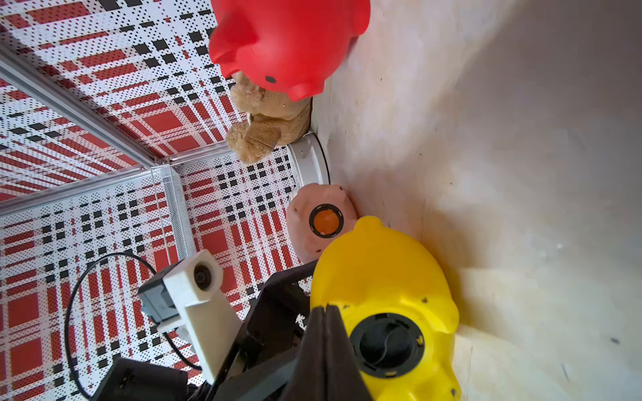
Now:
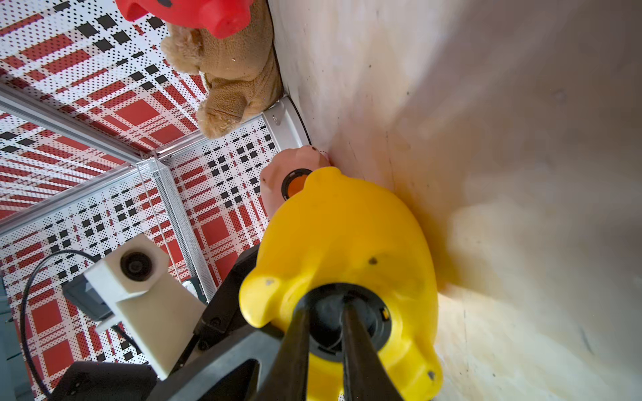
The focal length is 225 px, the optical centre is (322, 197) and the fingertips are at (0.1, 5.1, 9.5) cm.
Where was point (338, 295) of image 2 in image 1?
[385, 322]
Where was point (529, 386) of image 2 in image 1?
out of view
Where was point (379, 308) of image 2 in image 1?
[416, 336]
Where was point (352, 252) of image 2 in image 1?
[403, 292]
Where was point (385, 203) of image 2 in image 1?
[423, 256]
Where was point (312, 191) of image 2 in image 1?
[363, 237]
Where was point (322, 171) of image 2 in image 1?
[367, 219]
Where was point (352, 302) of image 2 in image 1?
[398, 329]
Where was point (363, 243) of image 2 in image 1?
[414, 285]
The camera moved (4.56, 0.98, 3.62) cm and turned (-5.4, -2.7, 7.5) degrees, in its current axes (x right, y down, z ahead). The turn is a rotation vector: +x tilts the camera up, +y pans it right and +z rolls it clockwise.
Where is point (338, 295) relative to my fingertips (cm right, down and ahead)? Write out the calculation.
Same point in image 1: (385, 322)
Lens distortion: small
With the camera's turn undone = (385, 322) rotated by (5.4, 2.7, -7.5) degrees = (408, 288)
Shift in x = 408 - 338 = 70 px
Pixels from centre = 408 - 322 = 86 px
Depth = (focal length × move right - pixels from centre × move ahead) / shift = (225 × 4.56 - 86 × 3.62) / 70 = (1026 - 311.32) / 70 = 714.68 / 70 = 10.2 cm
Right of the camera ≈ 0.7 cm
Down from the camera ≈ 4.2 cm
Offset = (right, down, depth) - fingertips = (0.7, 4.2, 10.2) - (0.1, 5.1, 9.5) = (0.6, -0.9, 0.7) cm
Is that point where the fingertips would close? maybe
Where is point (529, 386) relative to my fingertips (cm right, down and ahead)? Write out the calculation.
Same point in image 1: out of view, so can't triangulate
Depth ≈ 10.1 cm
Right of the camera ≈ 9.3 cm
Down from the camera ≈ 8.0 cm
Offset = (right, down, depth) - fingertips = (9.3, 8.0, 10.1) - (0.1, 5.1, 9.5) = (9.2, 2.9, 0.6) cm
Is that point where the fingertips would close? no
